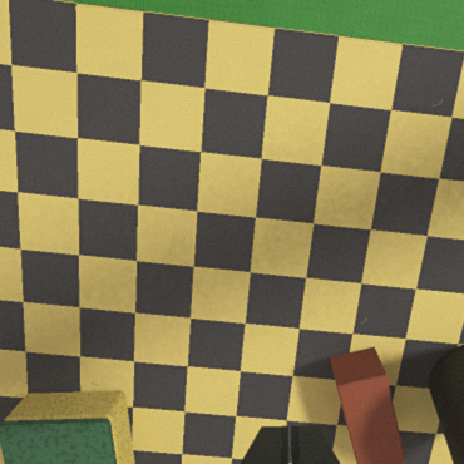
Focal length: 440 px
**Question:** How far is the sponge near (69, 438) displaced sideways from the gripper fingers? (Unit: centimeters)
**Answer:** Just about 12.4cm left.

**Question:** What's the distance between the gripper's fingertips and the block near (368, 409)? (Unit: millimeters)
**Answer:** I estimate 132mm.

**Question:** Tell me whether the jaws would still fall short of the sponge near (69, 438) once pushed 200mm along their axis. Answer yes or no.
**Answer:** No

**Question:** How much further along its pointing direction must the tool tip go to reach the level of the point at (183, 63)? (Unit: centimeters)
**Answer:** Approx. 13.6cm.

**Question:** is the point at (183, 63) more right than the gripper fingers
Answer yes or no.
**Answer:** No

